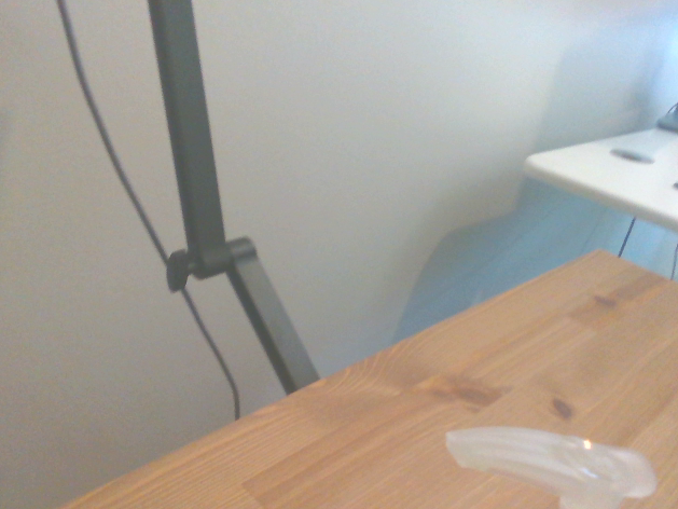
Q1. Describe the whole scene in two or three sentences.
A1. A wooden table with visible grain and knots fills the lower right, with a translucent white plastic piece at the bottom edge. Behind it on the left, a dark jointed arm and a thin cable stand against a plain pale wall. A white tabletop is partly visible at the right, with a bluish shadow on the wall beneath it.

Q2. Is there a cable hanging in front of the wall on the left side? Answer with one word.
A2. Yes

Q3. Along the camera's optical axis, how much farther is the point at x=143, y=458 than the translucent white pump nozzle at pixel x=556, y=461? (in centimetres) Number only.
A3. 36.1

Q4. What's the z-distance of the point at x=249, y=22 from the camera? (in centimetres) Number only.
A4. 62.0

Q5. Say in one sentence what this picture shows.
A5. A wooden tabletop with a translucent white plastic piece near its front, a dark jointed metal arm beside a pale wall, and a white table in the background.

